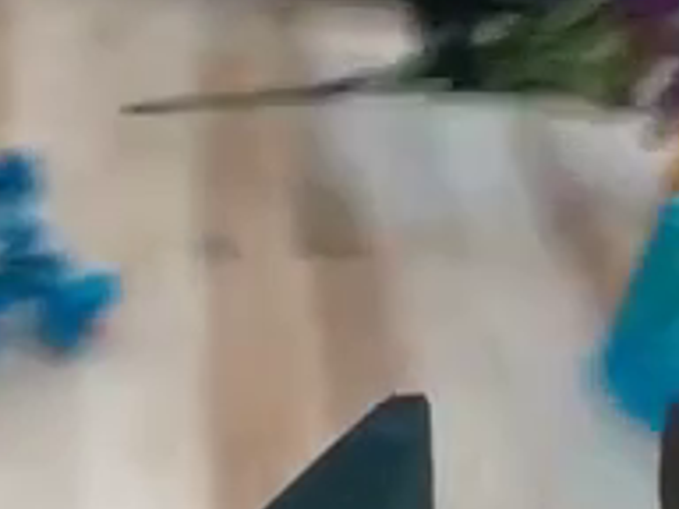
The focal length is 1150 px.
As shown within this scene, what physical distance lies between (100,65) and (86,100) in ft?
0.12

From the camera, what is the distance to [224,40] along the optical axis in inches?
26.35

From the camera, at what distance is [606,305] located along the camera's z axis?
0.53 meters

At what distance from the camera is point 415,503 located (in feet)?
0.27

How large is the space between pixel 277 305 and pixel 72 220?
0.10 metres

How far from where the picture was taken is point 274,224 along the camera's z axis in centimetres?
53.3

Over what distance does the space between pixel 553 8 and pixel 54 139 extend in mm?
247

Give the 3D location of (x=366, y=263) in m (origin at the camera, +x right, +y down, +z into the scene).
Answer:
(0.014, 0.004, 0.524)

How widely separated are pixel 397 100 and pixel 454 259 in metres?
0.15

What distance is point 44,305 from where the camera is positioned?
0.44 m

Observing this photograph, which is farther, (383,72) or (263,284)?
(383,72)

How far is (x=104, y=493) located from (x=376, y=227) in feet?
0.68

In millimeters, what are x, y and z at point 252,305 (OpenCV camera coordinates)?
(-35, 21, 483)

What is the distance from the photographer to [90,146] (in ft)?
1.82

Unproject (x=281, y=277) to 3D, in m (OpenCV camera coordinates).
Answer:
(-0.024, 0.010, 0.502)

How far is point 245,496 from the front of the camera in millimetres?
399

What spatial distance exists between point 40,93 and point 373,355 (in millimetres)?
231

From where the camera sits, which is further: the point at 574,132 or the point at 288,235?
the point at 574,132

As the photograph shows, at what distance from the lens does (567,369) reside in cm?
48.8

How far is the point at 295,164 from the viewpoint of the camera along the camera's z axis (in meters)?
0.58
